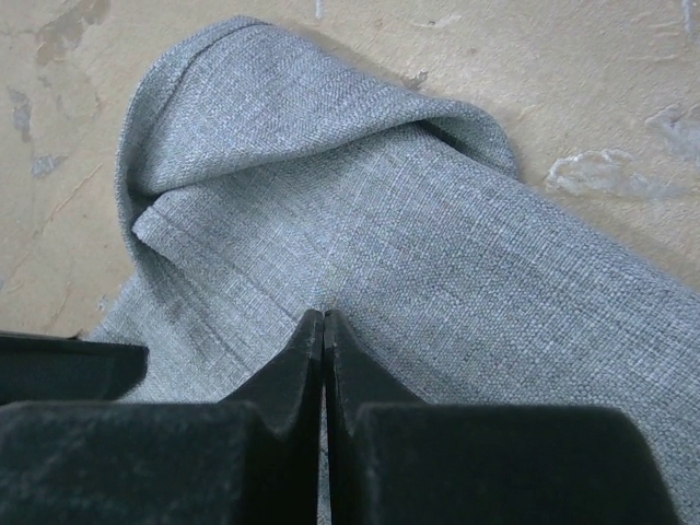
the camera and the spot at <448, 380> more than 7 cm apart?
1: No 2: Yes
2
Which is at less depth: the spot at <679, 426> or the spot at <464, 48>?
1: the spot at <464, 48> 2: the spot at <679, 426>
2
Depth-wise, the spot at <609, 347> or the spot at <354, 57>: which comes first?
1: the spot at <354, 57> 2: the spot at <609, 347>
2
how far away is the spot at <448, 380> from the spot at <128, 68>
1: 11.4 cm 2: 33.9 cm 3: 19.7 cm
3
Is the spot at <473, 335> nearer to the point the photo was taken from than the spot at <128, 68>?
1: Yes 2: No
1
